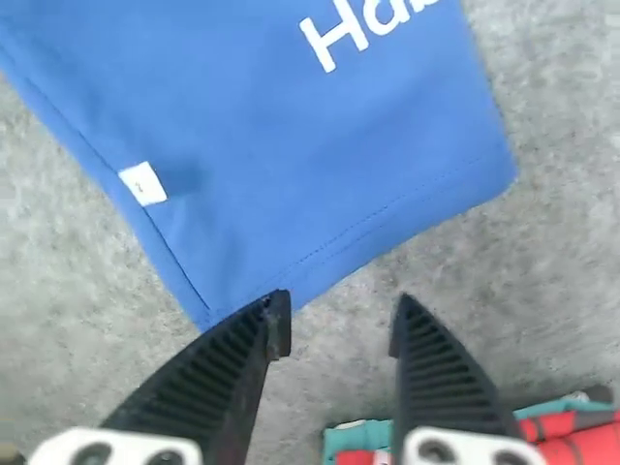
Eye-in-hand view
Figure out whether the spot at pixel (192, 397) or the spot at pixel (539, 185) is nearer the camera.
=> the spot at pixel (192, 397)
Please report the distance between the lens and the spot at pixel (306, 80). Use mm.
=> 163 millimeters
Depth-wise, the spot at pixel (538, 79) or the spot at pixel (593, 259): which comes first?
=> the spot at pixel (538, 79)
